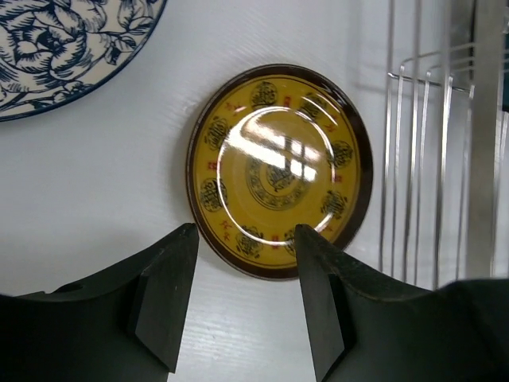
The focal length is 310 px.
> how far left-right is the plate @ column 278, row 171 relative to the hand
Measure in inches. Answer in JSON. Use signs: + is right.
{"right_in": 0.9}
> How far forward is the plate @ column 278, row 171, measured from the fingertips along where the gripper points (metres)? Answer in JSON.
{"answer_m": 0.078}
